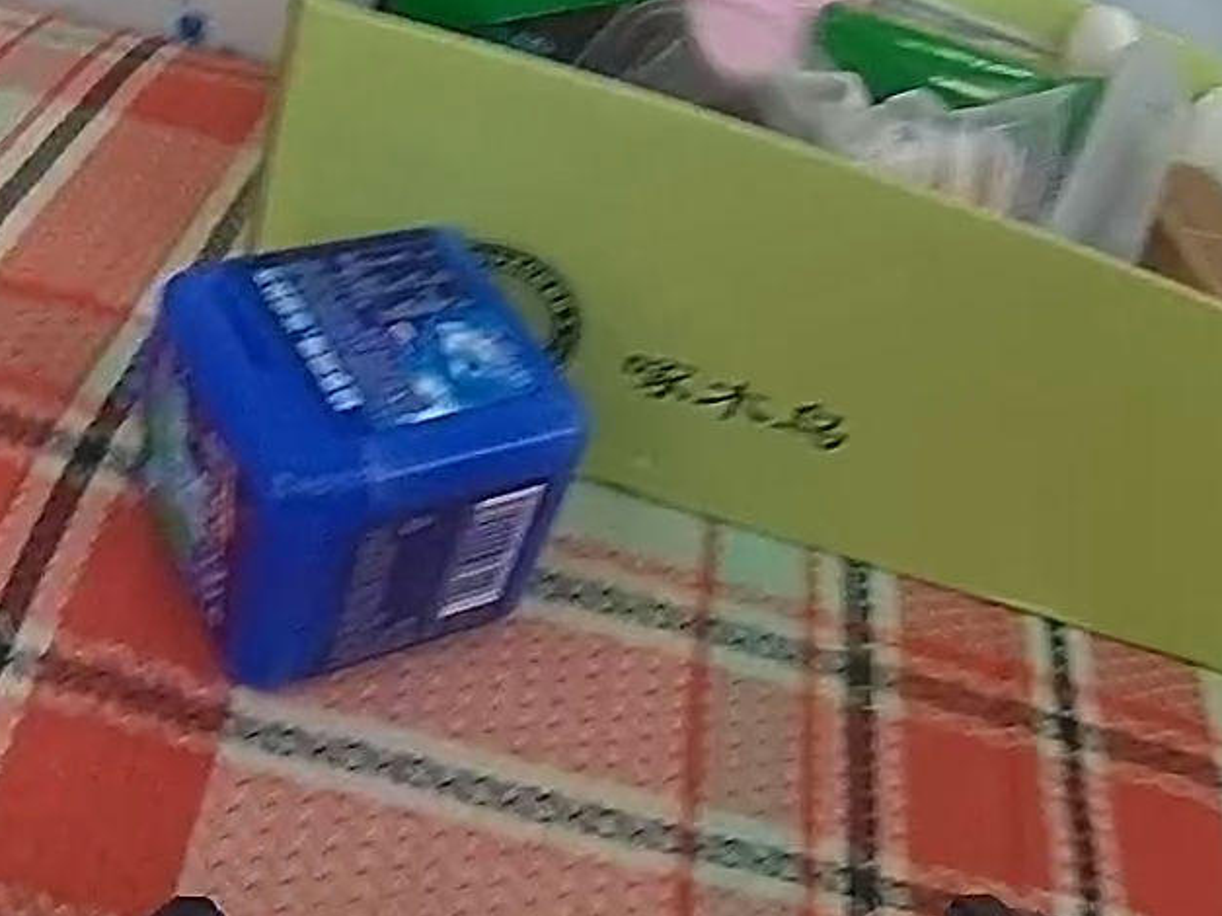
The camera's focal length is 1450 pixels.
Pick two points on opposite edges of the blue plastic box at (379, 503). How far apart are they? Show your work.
Real size ≈ 6.9 cm
Edges: (305, 250), (420, 641)
Size in pixels = √((420 − 305)² + (641 − 250)²) = 408 px
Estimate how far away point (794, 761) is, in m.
0.266
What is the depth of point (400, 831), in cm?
23.2
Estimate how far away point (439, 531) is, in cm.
22.8
